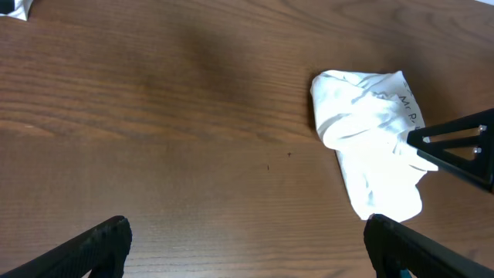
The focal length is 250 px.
Question: Give the along-axis distance from the fingertip plane to the white cloth near (366,107).
[a] 25 cm
[b] 44 cm
Answer: [a] 25 cm

Question: what's the side-to-side gap from the fingers to the white cloth near (366,107)
[a] right by 16 cm
[b] left by 16 cm
Answer: [a] right by 16 cm

